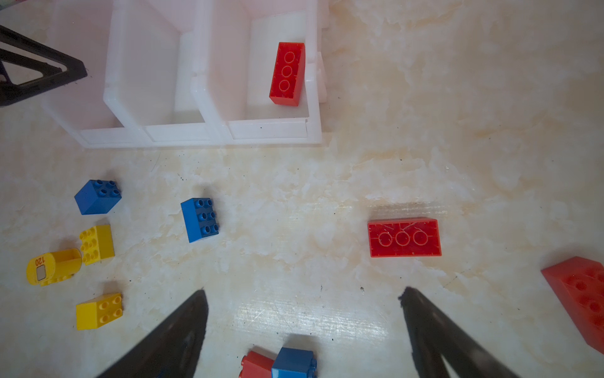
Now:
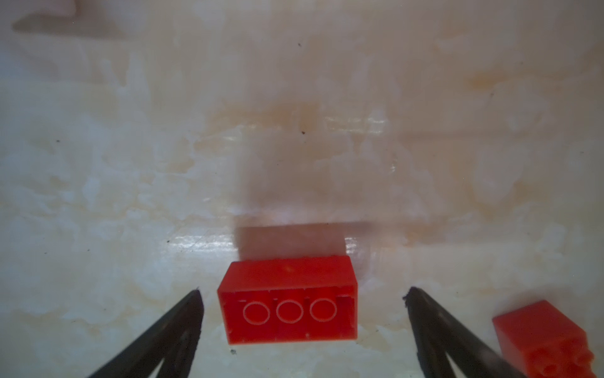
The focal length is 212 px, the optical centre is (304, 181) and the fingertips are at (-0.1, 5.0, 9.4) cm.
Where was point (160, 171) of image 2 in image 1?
[336, 179]
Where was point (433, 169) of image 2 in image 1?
[469, 173]
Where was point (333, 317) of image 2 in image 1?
[426, 242]
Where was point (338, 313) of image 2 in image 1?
[429, 240]
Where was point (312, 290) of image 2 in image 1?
[414, 225]
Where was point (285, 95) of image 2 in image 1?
[392, 145]
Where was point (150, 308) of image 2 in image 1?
[319, 254]
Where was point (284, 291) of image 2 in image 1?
[400, 225]
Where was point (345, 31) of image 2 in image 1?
[416, 121]
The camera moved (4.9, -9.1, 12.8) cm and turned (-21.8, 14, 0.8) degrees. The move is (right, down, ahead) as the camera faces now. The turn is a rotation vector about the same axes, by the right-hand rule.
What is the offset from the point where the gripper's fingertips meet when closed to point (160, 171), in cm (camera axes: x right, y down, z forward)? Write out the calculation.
Same point in image 1: (336, 179)
Lens distortion: small
Without the rotation = (336, 179) rotated by (21.8, -14, -0.8) degrees = (283, 94)
Parallax in x = 283 − 160 = 123 px
Pixels from centre = 283 − 304 = -21 px
Depth = (focal length × move right − pixels from centre × move ahead) ÷ parallax = (212 × 4.9 − (-21) × 12.8) ÷ 123 = (1038.8 − (-268.8)) ÷ 123 = 1307.6 ÷ 123 = 10.6 cm
Right of the camera = (x − centre x) × depth ÷ focal length = (160 − 304) × 10.6 ÷ 212 = -7.2 cm
Down from the camera = (y − centre y) × depth ÷ focal length = (171 − 181) × 10.6 ÷ 212 = -0.5 cm
From the fingertips = (right, down, depth) − fingertips = (-7.2, -0.5, 10.6) − (-0.1, 5.0, 9.4) = (-7.1, -5.5, 1.2) cm
Between the fingers? no
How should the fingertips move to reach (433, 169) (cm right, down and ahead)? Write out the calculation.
Same point in image 1: (469, 173)
Lens distortion: small
Without the rotation = (469, 173) rotated by (21.8, -14, -0.8) degrees = (407, 92)
Parallax in y = 92 − 169 = -77 px
Pixels from centre = 92 − 181 = -89 px
Depth = (focal length × move down − pixels from centre × move ahead) ÷ parallax = (212 × (-9.1) − (-89) × 12.8) ÷ (-77) = (-1929.2 − (-1139.2)) ÷ (-77) = -790 ÷ (-77) = 10.3 cm
Right of the camera = (x − centre x) × depth ÷ focal length = (433 − 304) × 10.3 ÷ 212 = 6.3 cm
Down from the camera = (y − centre y) × depth ÷ focal length = (169 − 181) × 10.3 ÷ 212 = -0.6 cm
From the fingertips = (right, down, depth) − fingertips = (6.3, -0.6, 10.3) − (-0.1, 5.0, 9.4) = (6.4, -5.6, 0.9) cm
Between the fingers? no
